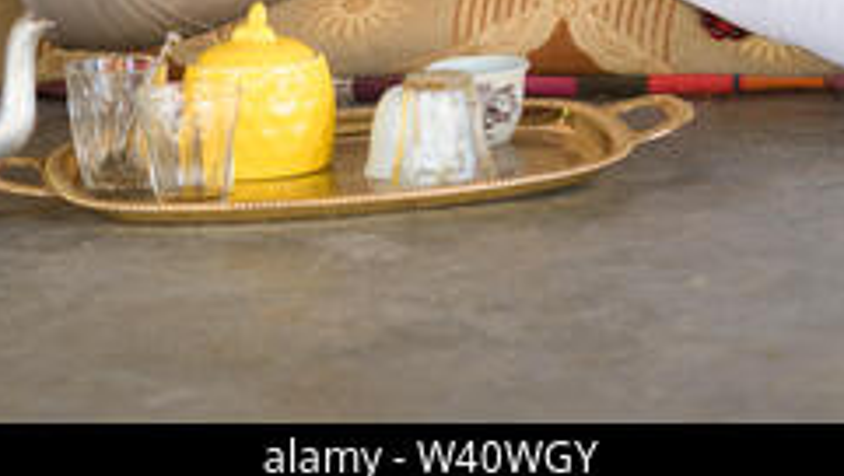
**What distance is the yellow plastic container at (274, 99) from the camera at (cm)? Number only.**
200.2

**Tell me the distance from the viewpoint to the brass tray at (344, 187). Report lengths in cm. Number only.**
200.3

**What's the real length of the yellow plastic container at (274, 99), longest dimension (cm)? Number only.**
10.1

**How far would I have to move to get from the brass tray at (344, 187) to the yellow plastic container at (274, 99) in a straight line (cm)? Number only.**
7.0

